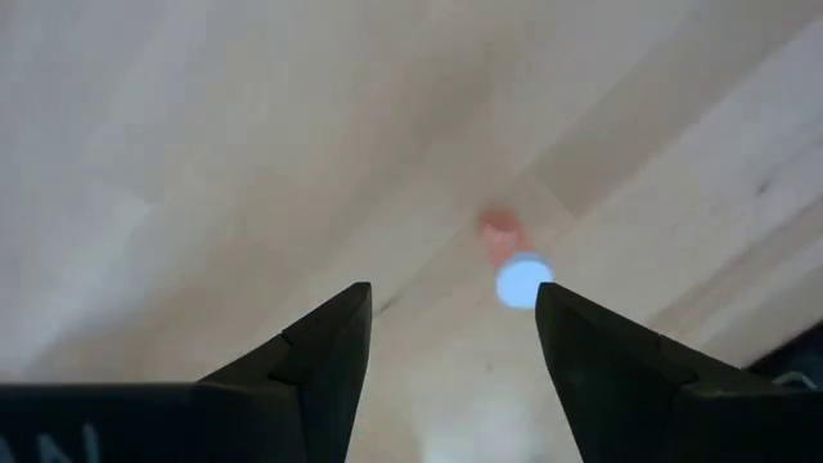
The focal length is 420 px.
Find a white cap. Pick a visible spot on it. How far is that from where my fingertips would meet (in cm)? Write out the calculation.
Where the fingertips would meet: pixel (453, 308), depth ≈ 11.0 cm
White cap: pixel (524, 272), depth ≈ 18.6 cm
Forward = object depth - fingertip depth = 18.6 - 11.0 = 7.6 cm
Right of the fingertips ≈ 3.8 cm
Down from the fingertips ≈ -0.3 cm
Distance = sqrt(forward^2 + right^2 + down^2) = sqrt(7.6^2 + 3.8^2 + (-0.3)^2) = 8.5 cm
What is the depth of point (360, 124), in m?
0.21
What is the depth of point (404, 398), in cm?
30.0
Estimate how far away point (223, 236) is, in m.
0.24
